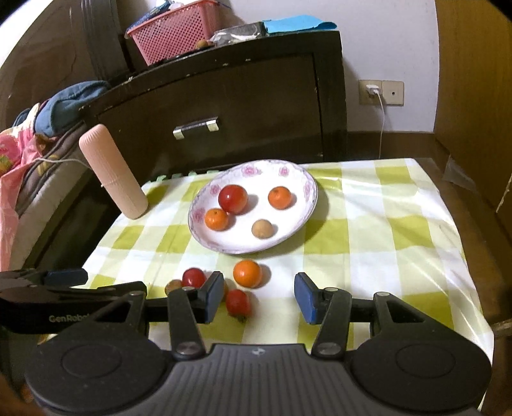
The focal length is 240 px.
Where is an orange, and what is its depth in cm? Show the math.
Position in the image: (247, 272)
Opposite edges: (233, 269), (262, 278)
Size in pixels = √((262 − 233)² + (278 − 269)²) = 30 px
Real size ≈ 3.4 cm
Distance = focal length × real size ÷ size in pixels = 240 × 3.4 ÷ 30 = 27.2 cm
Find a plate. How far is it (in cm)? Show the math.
Position in the image: (298, 182)
Opposite edges: (190, 230), (316, 183)
Size in pixels = √((316 − 190)² + (230 − 183)²) = 134 px
Real size ≈ 18.2 cm
Distance = focal length × real size ÷ size in pixels = 240 × 18.2 ÷ 134 = 32.6 cm
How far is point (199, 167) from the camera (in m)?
0.50
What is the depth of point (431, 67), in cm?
53.4
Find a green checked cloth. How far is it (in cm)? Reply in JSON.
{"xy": [367, 230], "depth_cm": 27.8}
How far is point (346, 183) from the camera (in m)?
0.34
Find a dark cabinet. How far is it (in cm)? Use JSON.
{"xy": [223, 105], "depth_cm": 38.7}
